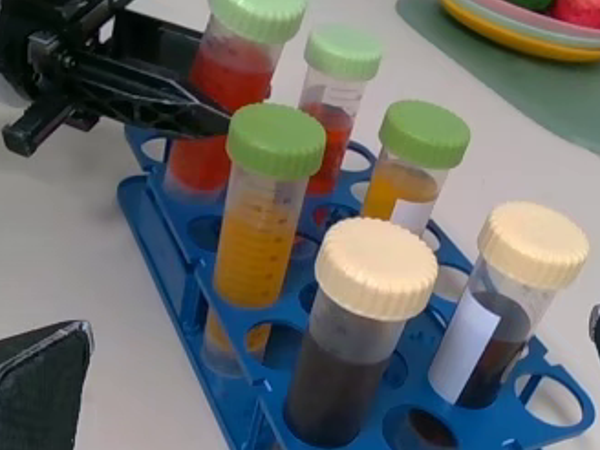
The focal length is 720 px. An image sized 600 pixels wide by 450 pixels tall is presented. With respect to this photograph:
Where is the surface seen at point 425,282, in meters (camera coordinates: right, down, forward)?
(0.034, 0.016, 0.199)

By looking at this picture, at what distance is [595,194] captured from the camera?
20.76 inches

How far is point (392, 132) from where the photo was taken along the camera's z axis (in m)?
0.28

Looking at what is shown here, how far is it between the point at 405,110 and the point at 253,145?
0.07 meters

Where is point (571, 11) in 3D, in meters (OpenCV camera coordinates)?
(0.264, -0.206, 0.727)

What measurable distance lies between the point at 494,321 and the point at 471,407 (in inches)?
1.62

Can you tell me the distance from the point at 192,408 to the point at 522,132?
39.9 cm

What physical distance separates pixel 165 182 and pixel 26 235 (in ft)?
0.26

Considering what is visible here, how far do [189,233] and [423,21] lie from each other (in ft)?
1.71

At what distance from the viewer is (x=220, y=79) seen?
11.85 inches

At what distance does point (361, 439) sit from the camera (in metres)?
0.24

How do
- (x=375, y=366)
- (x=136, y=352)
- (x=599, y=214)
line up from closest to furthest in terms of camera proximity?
(x=375, y=366) → (x=136, y=352) → (x=599, y=214)

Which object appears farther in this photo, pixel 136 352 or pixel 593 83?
pixel 593 83

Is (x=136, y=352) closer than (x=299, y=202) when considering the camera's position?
No

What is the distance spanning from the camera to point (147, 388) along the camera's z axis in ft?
0.98

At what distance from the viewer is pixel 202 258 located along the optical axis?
0.964ft

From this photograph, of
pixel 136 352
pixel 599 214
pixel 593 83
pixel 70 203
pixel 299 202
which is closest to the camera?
pixel 299 202

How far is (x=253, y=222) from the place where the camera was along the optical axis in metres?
0.26

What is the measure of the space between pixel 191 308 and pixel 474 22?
0.51 metres

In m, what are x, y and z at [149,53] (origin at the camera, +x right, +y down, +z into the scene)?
(-0.072, -0.081, 0.350)

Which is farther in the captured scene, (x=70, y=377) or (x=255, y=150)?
(x=255, y=150)

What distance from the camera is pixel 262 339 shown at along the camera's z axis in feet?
0.89

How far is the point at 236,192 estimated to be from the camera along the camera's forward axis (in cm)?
25.5
